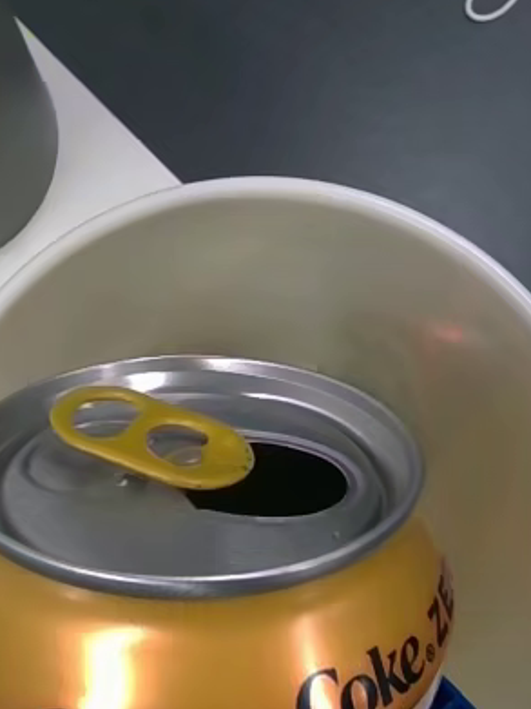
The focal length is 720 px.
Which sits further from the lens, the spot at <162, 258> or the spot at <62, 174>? The spot at <62, 174>
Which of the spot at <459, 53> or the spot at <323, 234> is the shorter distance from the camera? The spot at <323, 234>
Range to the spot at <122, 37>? Around 0.500m
